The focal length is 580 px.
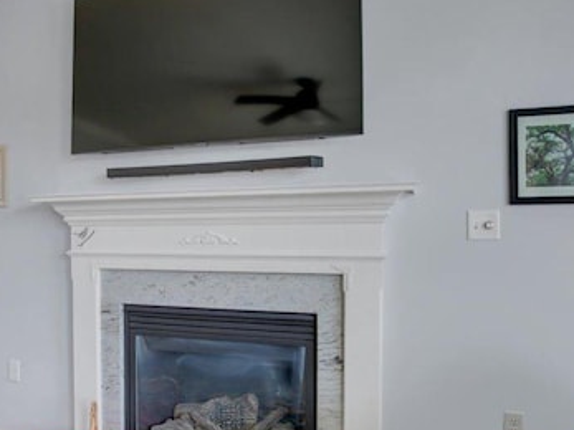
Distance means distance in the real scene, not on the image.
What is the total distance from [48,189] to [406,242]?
1.79m

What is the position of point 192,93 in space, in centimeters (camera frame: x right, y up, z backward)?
(-43, 55, -262)

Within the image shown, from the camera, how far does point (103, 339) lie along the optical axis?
9.00ft

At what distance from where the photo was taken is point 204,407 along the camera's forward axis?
106 inches

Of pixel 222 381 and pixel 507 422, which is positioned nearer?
pixel 507 422

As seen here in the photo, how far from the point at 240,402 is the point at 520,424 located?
1.16 metres

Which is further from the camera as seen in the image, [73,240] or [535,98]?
[73,240]

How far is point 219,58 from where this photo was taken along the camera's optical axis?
2.59 meters

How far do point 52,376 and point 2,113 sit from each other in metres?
1.42

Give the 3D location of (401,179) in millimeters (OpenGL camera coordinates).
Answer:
(452, 140, -2400)

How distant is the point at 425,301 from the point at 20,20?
246 centimetres

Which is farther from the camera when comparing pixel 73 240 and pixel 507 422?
pixel 73 240

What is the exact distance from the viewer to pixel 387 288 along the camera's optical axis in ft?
7.89

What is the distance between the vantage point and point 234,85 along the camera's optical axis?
2.57 m

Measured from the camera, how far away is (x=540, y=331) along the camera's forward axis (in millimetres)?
2252

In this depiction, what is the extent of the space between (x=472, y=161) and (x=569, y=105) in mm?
376

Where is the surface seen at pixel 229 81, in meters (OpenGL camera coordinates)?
(-0.26, 0.59, -2.57)

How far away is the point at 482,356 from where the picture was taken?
230cm

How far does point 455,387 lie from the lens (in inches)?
91.6

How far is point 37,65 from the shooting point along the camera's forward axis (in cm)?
292

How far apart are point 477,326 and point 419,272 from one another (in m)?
0.30
